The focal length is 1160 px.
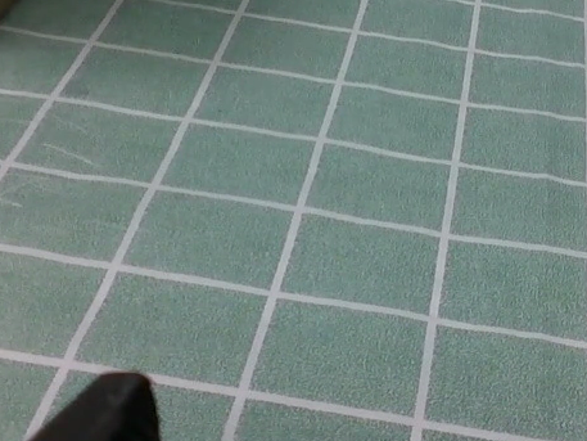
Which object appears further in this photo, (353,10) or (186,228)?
(353,10)

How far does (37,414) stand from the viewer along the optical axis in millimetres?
306

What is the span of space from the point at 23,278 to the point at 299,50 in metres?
0.156

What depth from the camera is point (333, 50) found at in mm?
452

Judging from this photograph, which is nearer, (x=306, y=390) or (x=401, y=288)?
(x=306, y=390)

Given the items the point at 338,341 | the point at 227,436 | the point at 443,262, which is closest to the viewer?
the point at 227,436

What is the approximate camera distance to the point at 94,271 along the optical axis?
13.67 inches

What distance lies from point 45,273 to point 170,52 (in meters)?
0.127

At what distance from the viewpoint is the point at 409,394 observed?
0.317 meters

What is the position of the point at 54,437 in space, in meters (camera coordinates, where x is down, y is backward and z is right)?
(0.018, -0.103, -0.020)

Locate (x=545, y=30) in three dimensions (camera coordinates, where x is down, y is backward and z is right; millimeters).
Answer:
(-79, -476, 105)

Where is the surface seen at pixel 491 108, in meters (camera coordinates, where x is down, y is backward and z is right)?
(-0.042, -0.428, 0.074)

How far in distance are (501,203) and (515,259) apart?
0.027 meters

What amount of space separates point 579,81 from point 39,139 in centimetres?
20.5

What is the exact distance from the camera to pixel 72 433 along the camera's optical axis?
0.103 metres

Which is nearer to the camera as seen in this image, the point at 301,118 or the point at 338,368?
the point at 338,368

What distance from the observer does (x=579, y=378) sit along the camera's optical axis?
1.063 feet

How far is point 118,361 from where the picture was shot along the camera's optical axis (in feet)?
1.054

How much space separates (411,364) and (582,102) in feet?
0.522

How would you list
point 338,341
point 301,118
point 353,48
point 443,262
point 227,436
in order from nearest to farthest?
point 227,436
point 338,341
point 443,262
point 301,118
point 353,48

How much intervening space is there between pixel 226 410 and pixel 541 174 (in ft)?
0.494

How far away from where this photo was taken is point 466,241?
368 mm

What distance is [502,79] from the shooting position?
1.454ft
